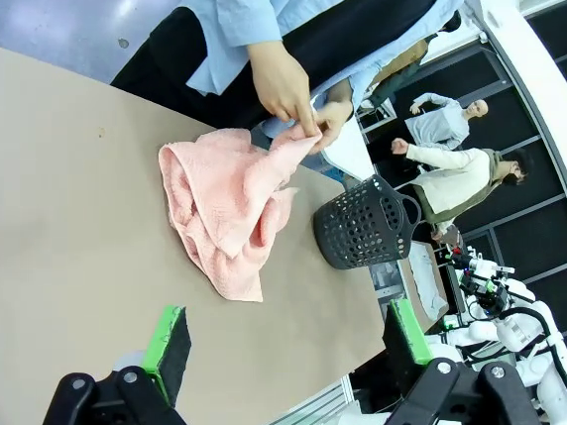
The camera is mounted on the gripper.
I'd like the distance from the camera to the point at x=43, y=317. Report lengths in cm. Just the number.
33.4
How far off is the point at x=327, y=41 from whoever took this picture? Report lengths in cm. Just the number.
63.3
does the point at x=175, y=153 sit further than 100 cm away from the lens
nope
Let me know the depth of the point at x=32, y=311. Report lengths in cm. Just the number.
32.5
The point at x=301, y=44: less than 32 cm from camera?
nope
